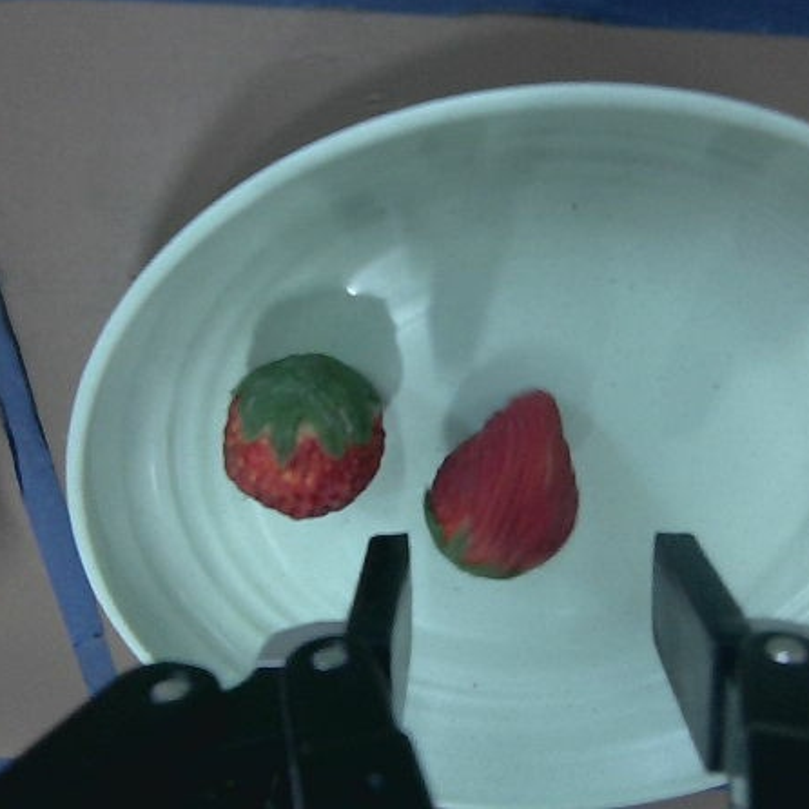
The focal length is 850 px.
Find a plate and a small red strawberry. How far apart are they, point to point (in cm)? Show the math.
Plate: at (782, 354), depth ≈ 17.2 cm
Small red strawberry: at (303, 427), depth ≈ 15.3 cm
Difference in the image plane ≈ 9.4 cm
Depth difference = 17.2 - 15.3 = 1.9 cm
Distance = √(difference in the image plane² + depth difference²) = √(9.4² + 1.9²) = 9.6 cm
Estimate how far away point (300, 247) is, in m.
0.149
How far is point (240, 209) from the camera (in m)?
0.132
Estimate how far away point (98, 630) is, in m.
0.229
